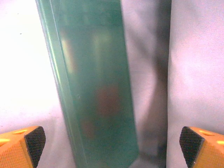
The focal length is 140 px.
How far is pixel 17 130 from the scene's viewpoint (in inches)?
3.21

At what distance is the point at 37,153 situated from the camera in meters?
0.087

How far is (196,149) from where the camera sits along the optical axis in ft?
0.254

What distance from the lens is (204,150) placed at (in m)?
0.071

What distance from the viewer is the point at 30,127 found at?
85 millimetres

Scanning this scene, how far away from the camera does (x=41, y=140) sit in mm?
92

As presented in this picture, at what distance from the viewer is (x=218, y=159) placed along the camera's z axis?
0.062 meters

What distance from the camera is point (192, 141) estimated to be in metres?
0.081

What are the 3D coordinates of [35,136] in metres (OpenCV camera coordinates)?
(-0.047, 0.033, 0.085)

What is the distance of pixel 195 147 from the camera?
78mm

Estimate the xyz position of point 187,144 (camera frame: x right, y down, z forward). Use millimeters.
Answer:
(48, 38, 85)

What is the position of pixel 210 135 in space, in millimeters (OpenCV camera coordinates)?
(56, 29, 77)
